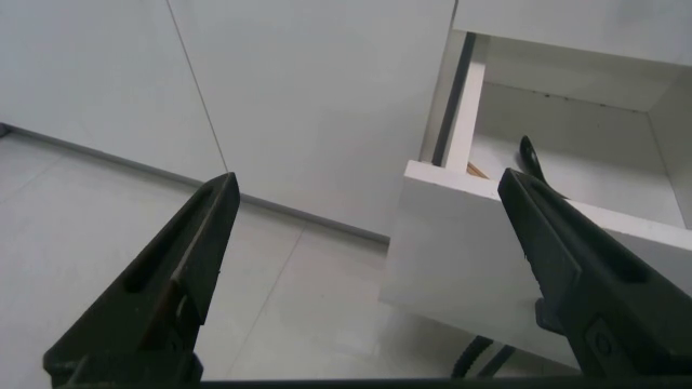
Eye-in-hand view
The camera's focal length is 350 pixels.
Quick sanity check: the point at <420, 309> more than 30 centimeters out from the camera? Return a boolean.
true
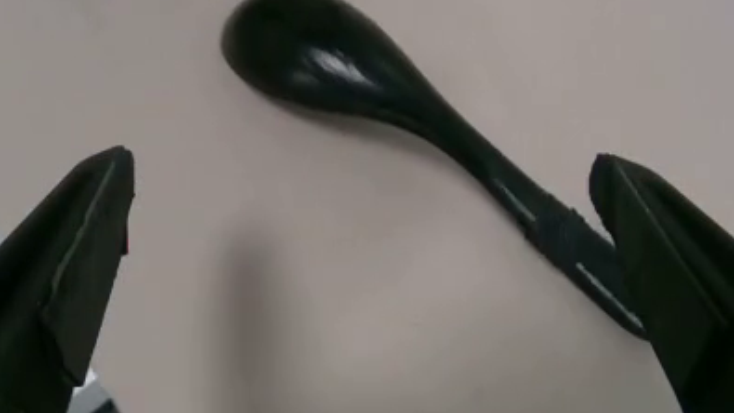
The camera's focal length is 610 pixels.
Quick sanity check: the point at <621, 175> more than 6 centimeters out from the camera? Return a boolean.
true
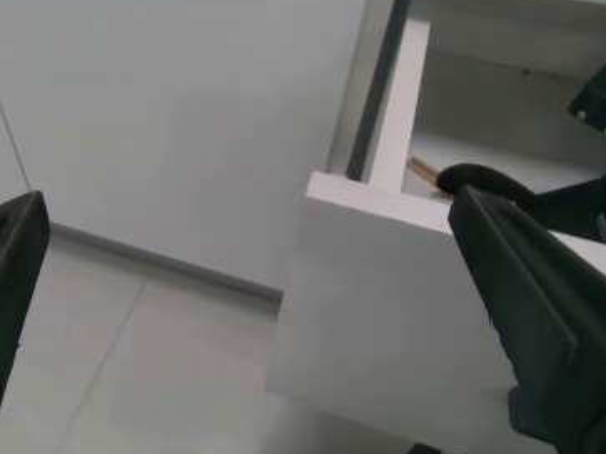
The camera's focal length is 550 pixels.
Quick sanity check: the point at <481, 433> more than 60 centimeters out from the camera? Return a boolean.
false
